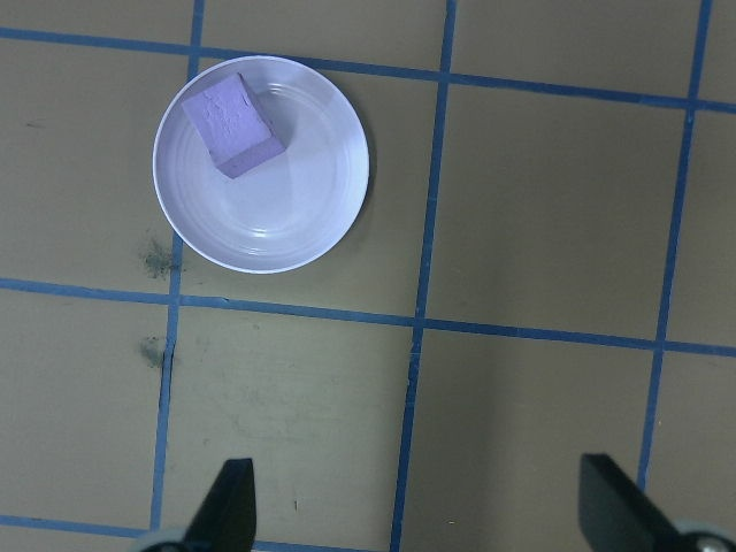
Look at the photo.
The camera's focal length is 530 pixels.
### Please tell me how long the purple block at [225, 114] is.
0.077m

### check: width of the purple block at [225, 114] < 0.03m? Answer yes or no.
No

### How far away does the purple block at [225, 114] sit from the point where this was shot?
0.451m

